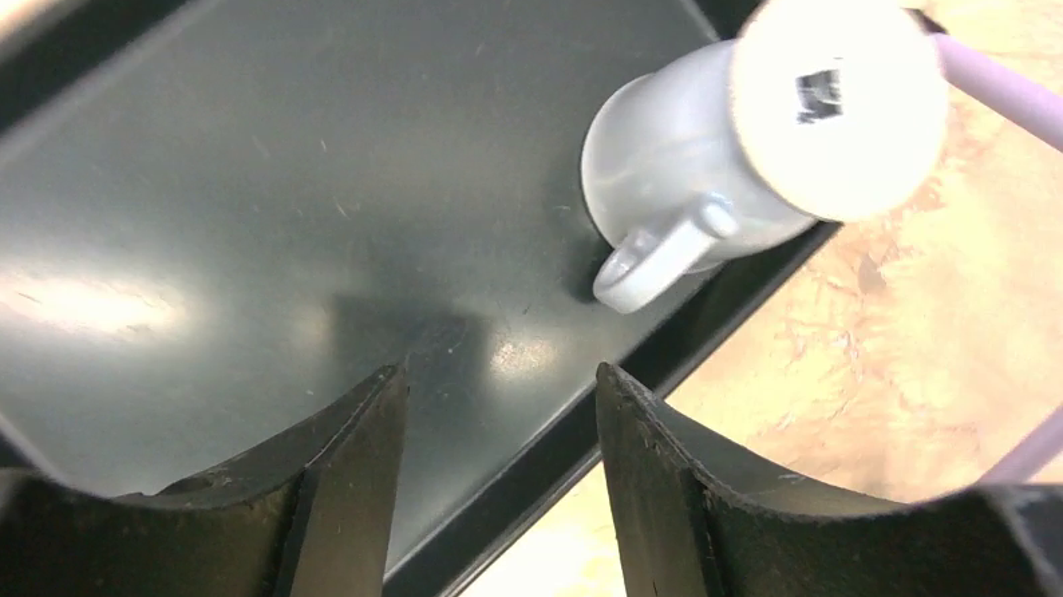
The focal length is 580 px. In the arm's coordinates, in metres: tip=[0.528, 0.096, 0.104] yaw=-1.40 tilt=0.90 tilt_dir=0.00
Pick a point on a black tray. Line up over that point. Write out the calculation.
Black tray: pixel (256, 198)
Spot straight below the gripper: (456, 386)
Error right in the picture ≈ -0.076 m
Error up in the picture ≈ 0.072 m
Picture right, in the arm's axes = (cos(yaw), sin(yaw)) = (cos(-1.40), sin(-1.40)) = (0.170, -0.985)
Picture up, in the arm's axes = (-sin(yaw), cos(yaw)) = (0.985, 0.170)
Move = error right · picture right + error up · picture up = -0.076 · (0.170, -0.985) + 0.072 · (0.985, 0.170) = (0.058, 0.087) m
New position = tip + move = (0.528, 0.096) + (0.058, 0.087) = (0.586, 0.183) m
Distance to move = √(0.058² + 0.087²) = 0.105 m
Already lined up (within 0.02 m)? 0.105 ≥ 0.02, so no
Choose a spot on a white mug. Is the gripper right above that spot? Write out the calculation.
White mug: pixel (777, 134)
Spot straight below the gripper: (456, 386)
Error right in the picture ≈ 0.072 m
Error up in the picture ≈ 0.071 m
Picture right, in the arm's axes = (cos(yaw), sin(yaw)) = (cos(-1.40), sin(-1.40)) = (0.170, -0.985)
Picture up, in the arm's axes = (-sin(yaw), cos(yaw)) = (0.985, 0.170)
Move = error right · picture right + error up · picture up = 0.072 · (0.170, -0.985) + 0.071 · (0.985, 0.170) = (0.082, -0.059) m
New position = tip + move = (0.528, 0.096) + (0.082, -0.059) = (0.610, 0.037) m
Distance to move = √(0.082² + (-0.059)²) = 0.101 m
Lined up (within 0.02 m)? 0.101 ≥ 0.02, so no
